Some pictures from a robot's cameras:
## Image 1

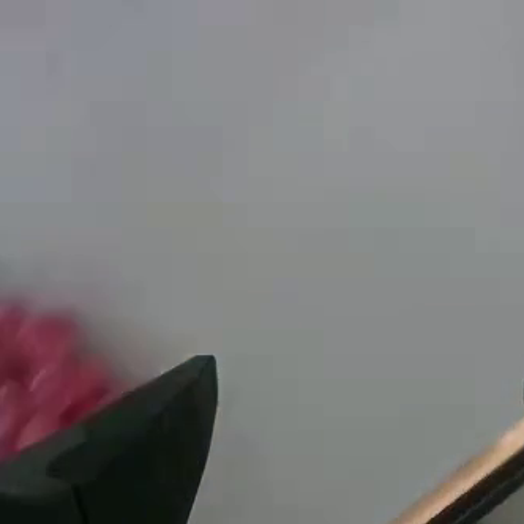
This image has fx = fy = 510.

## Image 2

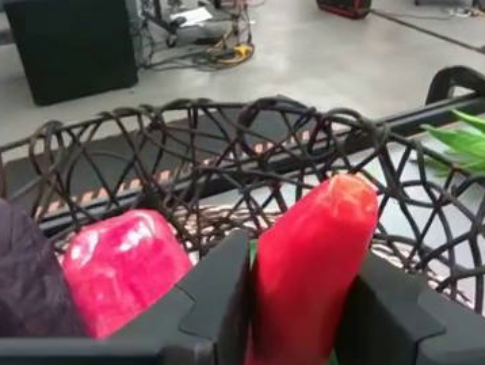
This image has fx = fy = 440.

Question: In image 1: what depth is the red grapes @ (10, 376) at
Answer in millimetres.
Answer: The estimated depth of the red grapes @ (10, 376) from the camera is 188 millimeters.

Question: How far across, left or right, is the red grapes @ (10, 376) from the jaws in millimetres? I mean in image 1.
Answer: The off-center distance of the red grapes @ (10, 376) from the gripper centerline is 128 millimeters to the left.

